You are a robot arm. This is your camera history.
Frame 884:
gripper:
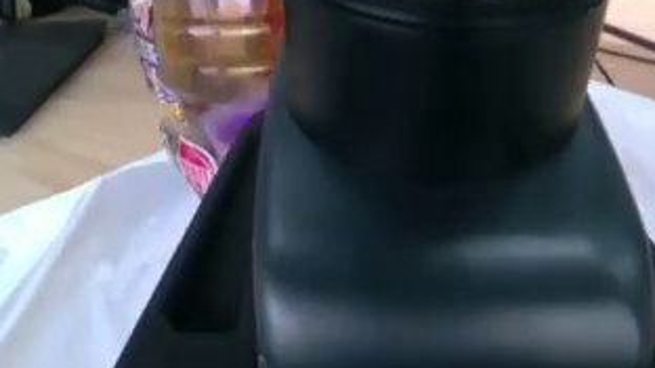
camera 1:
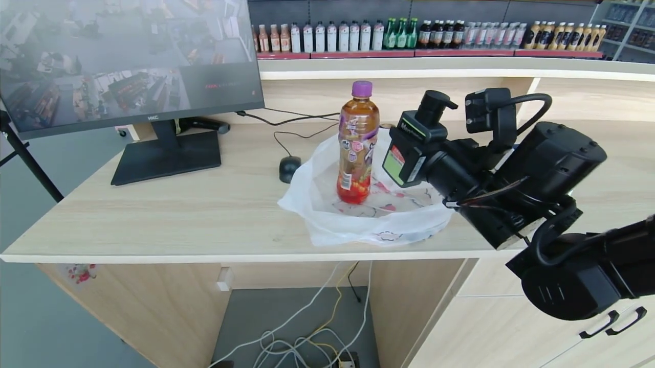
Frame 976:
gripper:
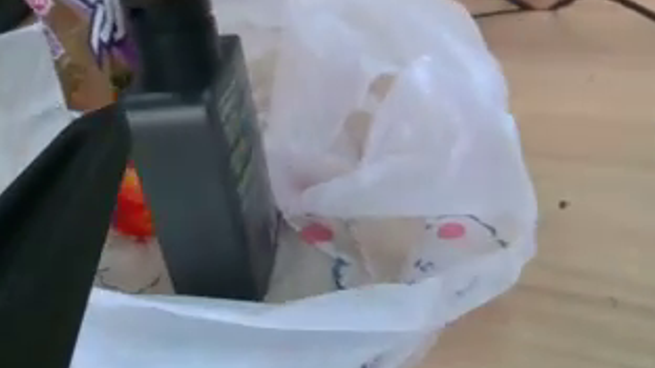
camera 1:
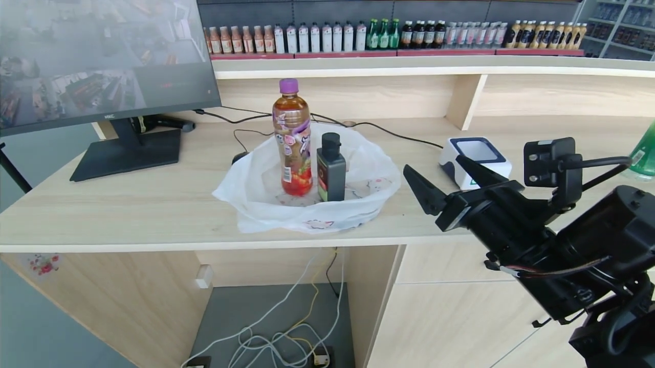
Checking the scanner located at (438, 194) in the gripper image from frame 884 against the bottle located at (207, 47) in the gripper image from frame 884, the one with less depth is the scanner.
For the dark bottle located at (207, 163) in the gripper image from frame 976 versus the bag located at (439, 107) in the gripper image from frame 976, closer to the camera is the dark bottle.
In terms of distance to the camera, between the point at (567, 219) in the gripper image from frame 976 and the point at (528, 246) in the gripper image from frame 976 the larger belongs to the point at (567, 219) in the gripper image from frame 976.
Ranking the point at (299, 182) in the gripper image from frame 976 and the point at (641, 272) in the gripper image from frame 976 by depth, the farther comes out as the point at (299, 182) in the gripper image from frame 976.
